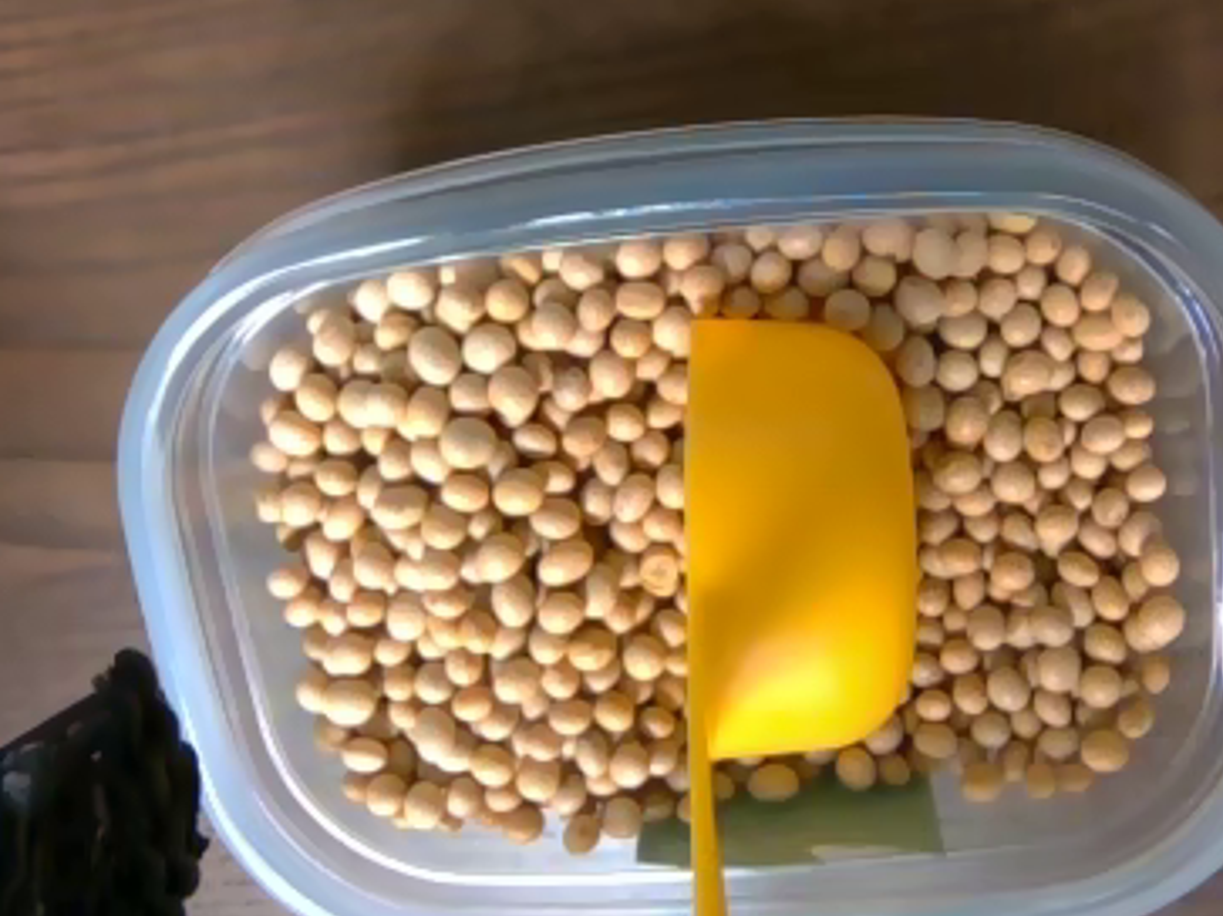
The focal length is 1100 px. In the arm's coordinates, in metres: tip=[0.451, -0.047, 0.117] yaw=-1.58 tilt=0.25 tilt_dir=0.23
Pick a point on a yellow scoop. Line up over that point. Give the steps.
Yellow scoop: at (796, 466)
Going straight down, the gripper lands at: (718, 527)
Gap right in the picture ≈ 0.011 m
Gap up in the picture ≈ 0.007 m
Picture right, in the arm's axes = (cos(yaw), sin(yaw)) = (cos(-1.58), sin(-1.58)) = (-0.009, -1.000)
Picture up, in the arm's axes = (-sin(yaw), cos(yaw)) = (1.000, -0.009)
Move = gap right · picture right + gap up · picture up = 0.011 · (-0.009, -1.000) + 0.007 · (1.000, -0.009) = (0.007, -0.011) m
Target = tip + move = (0.451, -0.047) + (0.007, -0.011) = (0.458, -0.058) m
Distance to move = √(0.007² + (-0.011)²) = 0.013 m
Already lined up (within 0.02 m)? 0.013 < 0.02, so yes
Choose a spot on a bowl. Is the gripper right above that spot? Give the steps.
Bowl: at (1052, 870)
Going straight down, the gripper lands at: (718, 527)
Gap right in the picture ≈ 0.051 m
Gap up in the picture ≈ -0.055 m
Picture right, in the arm's axes = (cos(yaw), sin(yaw)) = (cos(-1.58), sin(-1.58)) = (-0.009, -1.000)
Picture up, in the arm's axes = (-sin(yaw), cos(yaw)) = (1.000, -0.009)
Move = gap right · picture right + gap up · picture up = 0.051 · (-0.009, -1.000) + (-0.055) · (1.000, -0.009) = (-0.055, -0.051) m
Target = tip + move = (0.451, -0.047) + (-0.055, -0.051) = (0.396, -0.098) m
Distance to move = √((-0.055)² + (-0.051)²) = 0.075 m
Lined up (within 0.02 m)? 0.075 ≥ 0.02, so no
